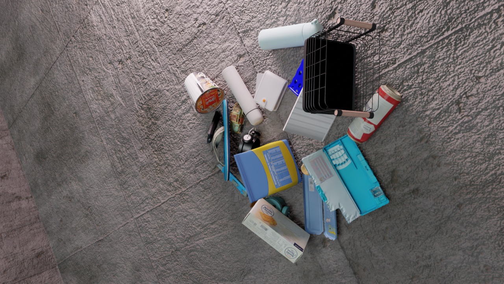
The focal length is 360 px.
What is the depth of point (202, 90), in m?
1.274
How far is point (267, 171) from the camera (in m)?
1.099
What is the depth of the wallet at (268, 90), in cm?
120.9
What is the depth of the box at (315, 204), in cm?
115.7
